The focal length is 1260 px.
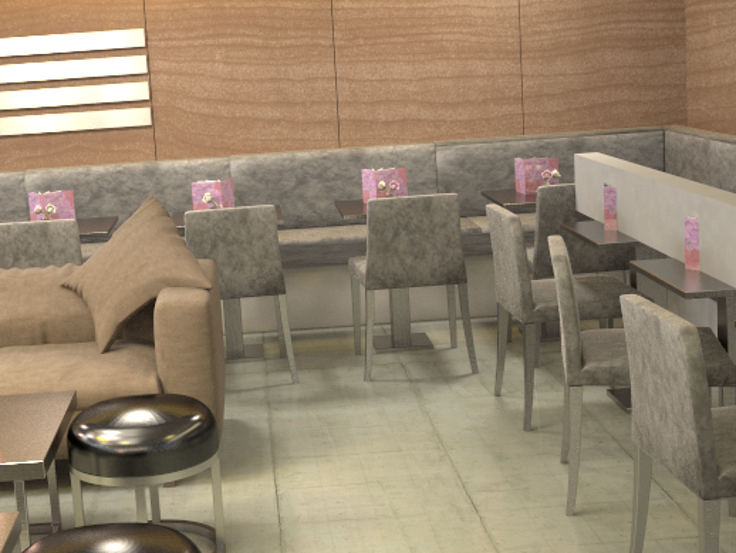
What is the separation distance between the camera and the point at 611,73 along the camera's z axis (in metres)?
6.66

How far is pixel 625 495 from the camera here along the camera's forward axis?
3.90 m

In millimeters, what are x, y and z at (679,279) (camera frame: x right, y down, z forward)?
(902, 6, 3775)

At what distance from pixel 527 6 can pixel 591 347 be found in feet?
10.3

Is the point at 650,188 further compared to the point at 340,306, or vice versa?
the point at 340,306

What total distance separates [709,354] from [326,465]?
131 cm

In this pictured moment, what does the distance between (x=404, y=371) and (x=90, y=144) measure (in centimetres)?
220

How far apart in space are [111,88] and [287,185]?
1045 mm

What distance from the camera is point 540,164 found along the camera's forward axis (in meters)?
5.79

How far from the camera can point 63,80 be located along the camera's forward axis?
20.9 feet

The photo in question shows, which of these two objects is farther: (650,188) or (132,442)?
(650,188)

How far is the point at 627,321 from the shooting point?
10.2 ft

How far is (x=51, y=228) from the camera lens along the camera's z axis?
502 centimetres

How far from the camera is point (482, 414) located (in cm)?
476

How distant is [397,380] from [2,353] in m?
1.70

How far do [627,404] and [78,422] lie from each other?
7.17ft

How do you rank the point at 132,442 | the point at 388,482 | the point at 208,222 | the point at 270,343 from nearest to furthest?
the point at 132,442, the point at 388,482, the point at 208,222, the point at 270,343

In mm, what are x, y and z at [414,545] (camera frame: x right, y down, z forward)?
(125, 751, 3584)

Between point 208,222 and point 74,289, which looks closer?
point 74,289

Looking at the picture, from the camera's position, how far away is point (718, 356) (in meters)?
3.69

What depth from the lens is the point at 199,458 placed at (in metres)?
3.39

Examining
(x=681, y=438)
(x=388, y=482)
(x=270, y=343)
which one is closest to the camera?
(x=681, y=438)

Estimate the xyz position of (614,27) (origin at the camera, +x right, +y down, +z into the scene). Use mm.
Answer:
(1268, -1289, 6616)
